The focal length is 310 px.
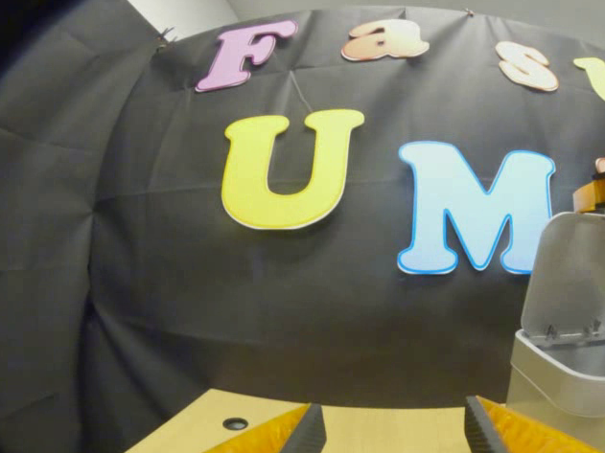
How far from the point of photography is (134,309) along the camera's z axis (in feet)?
2.677

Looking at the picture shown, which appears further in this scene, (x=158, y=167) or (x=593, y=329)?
(x=158, y=167)

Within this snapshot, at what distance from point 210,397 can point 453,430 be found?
0.626 meters

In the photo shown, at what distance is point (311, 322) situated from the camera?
0.664m

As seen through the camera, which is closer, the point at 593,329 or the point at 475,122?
the point at 593,329

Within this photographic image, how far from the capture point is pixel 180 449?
429mm

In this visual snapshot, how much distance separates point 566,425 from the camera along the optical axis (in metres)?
0.157

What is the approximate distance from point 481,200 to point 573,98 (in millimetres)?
527

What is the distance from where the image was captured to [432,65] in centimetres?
67.7

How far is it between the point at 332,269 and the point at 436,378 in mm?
384

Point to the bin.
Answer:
(603, 377)

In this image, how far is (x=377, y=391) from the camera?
610mm

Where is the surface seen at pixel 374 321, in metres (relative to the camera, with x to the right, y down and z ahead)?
(0.152, 0.236, 0.627)

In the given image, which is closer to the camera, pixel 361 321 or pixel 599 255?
pixel 599 255

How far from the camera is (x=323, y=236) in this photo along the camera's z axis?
0.675 metres

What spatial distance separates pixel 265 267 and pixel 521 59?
98.1 centimetres

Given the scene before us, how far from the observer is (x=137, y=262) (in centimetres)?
81.9

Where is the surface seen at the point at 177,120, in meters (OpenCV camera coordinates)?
(-0.408, -0.378, 0.850)
